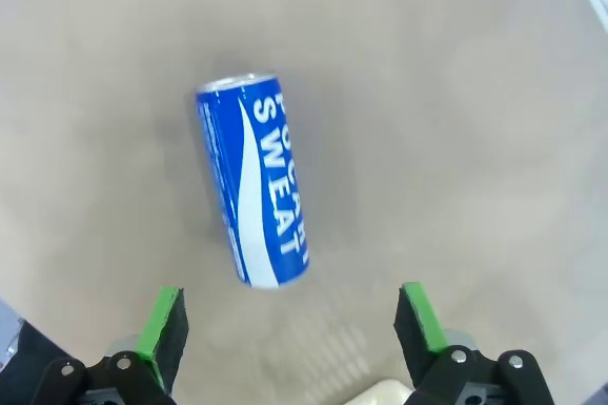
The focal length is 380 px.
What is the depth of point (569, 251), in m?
0.283
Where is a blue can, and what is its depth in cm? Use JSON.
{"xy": [242, 110], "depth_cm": 20.3}
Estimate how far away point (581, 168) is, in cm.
25.3
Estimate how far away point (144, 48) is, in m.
0.236
